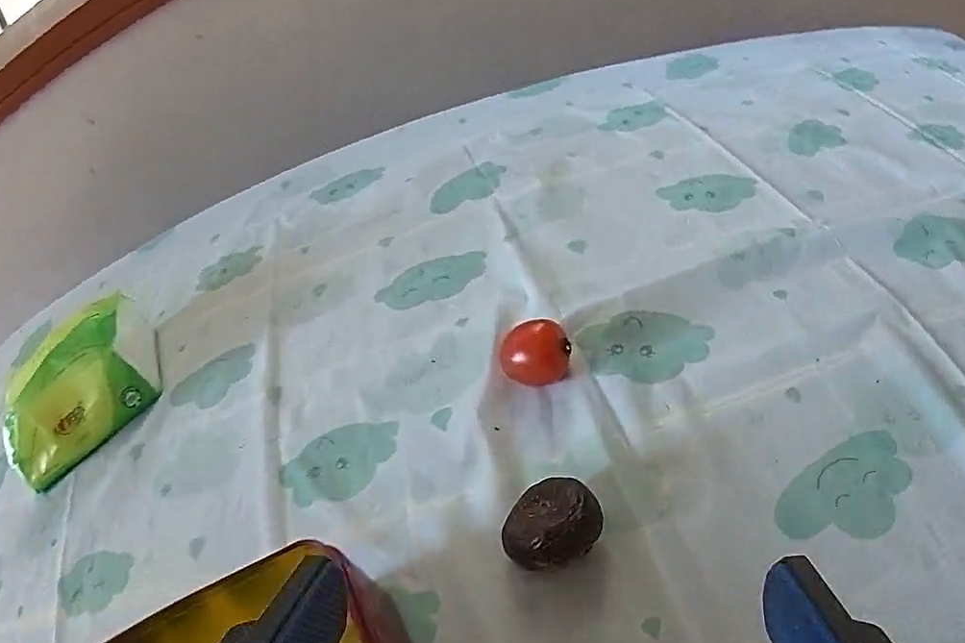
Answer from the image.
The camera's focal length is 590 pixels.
Q: I need to know which is nearer the camera, the green plastic packet at <90, 379> or the dark brown wrinkled round fruit at <556, 522>.
A: the dark brown wrinkled round fruit
Q: Does a 70 millimeters opening suffice to grasp the red tomato-like fruit at <534, 353> across its width?
A: yes
Q: Would the dark brown wrinkled round fruit at <556, 522> make it through a 30 millimeters-wide passage?
A: no
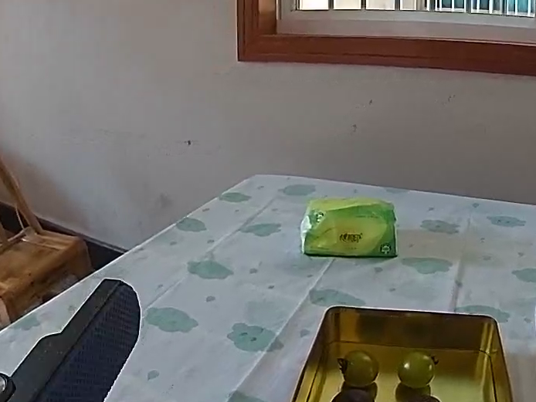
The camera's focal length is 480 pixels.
Q: Does a 40 millimeters opening suffice to grasp the green tissue pack at <356, 228> across its width?
A: no
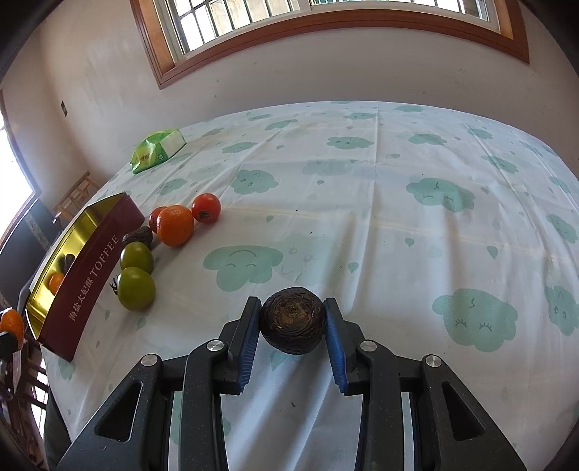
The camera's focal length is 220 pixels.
Q: Does a 15 millimeters opening suffice to grasp the dark wrinkly fruit at <292, 316> across its width?
A: no
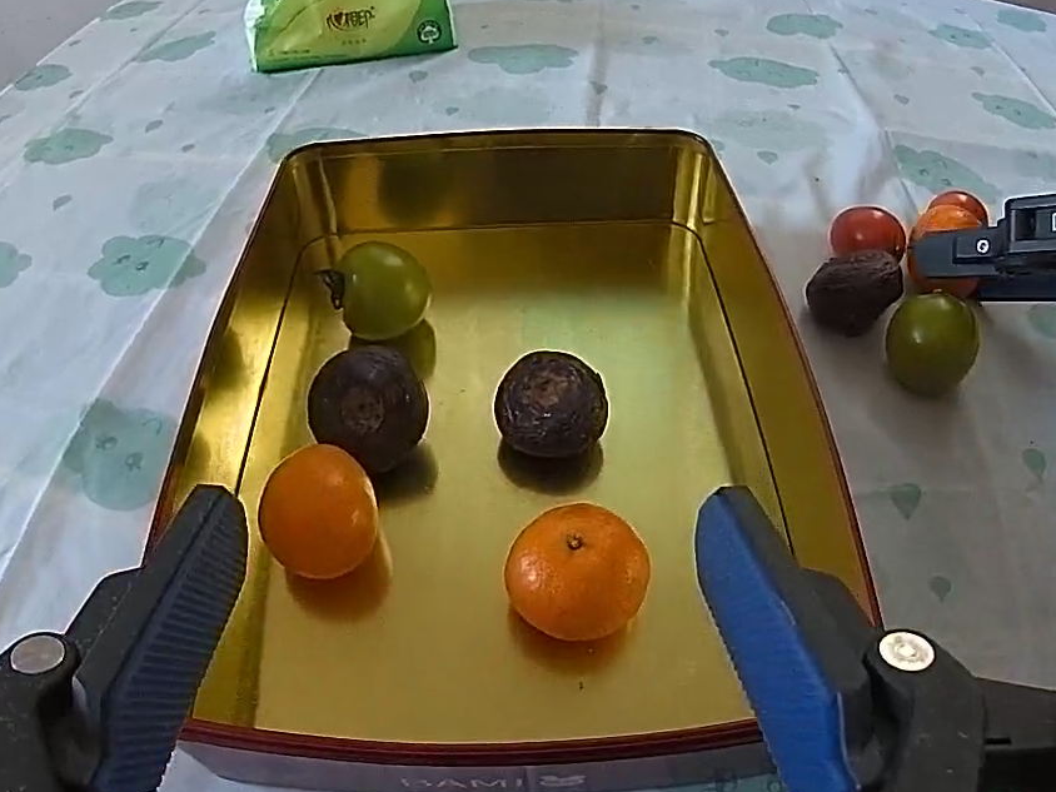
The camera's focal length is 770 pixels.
Q: Does a 82 millimeters opening suffice to grasp the dark fruit at <549, 408> across its width?
A: yes
